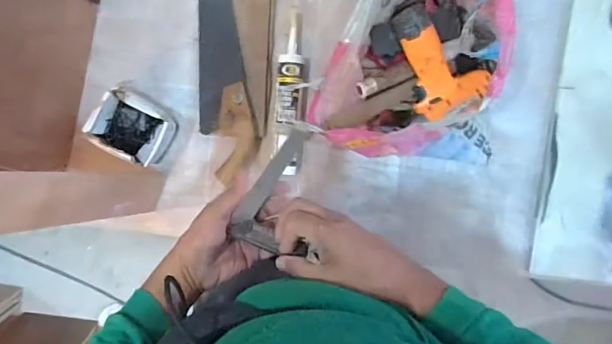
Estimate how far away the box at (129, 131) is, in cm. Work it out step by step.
Opposite edges: (98, 105), (168, 151)
True span ≈ 15.5 cm
Span in pixels = sqrt((168 - 98)^2 + (151 - 105)^2) = 84 px
Focal length ≈ 440 px
Depth = focal length * true span / span in pixels = 440 * 15.5 / 84 = 81.2 cm
